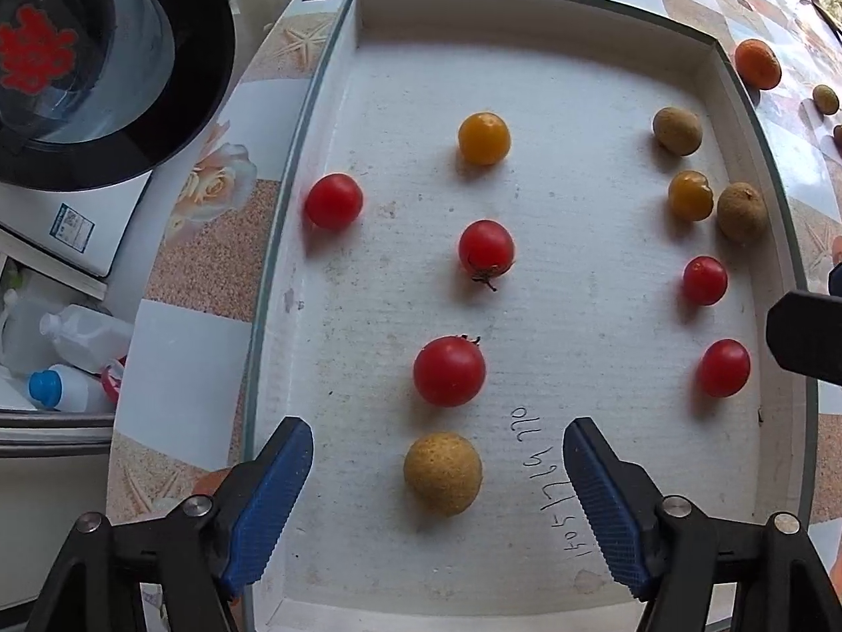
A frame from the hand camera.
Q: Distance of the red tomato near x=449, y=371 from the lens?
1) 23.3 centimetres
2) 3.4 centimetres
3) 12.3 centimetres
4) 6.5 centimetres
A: 3
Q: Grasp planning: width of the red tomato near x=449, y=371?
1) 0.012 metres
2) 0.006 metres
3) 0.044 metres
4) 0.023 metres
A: 4
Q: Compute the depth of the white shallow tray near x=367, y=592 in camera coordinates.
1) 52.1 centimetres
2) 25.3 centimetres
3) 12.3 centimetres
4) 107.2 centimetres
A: 3
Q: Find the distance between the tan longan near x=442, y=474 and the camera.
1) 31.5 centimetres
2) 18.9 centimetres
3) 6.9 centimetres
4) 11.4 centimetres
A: 4
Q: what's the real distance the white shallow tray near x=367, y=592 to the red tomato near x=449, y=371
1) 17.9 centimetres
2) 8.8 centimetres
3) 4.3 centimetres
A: 2
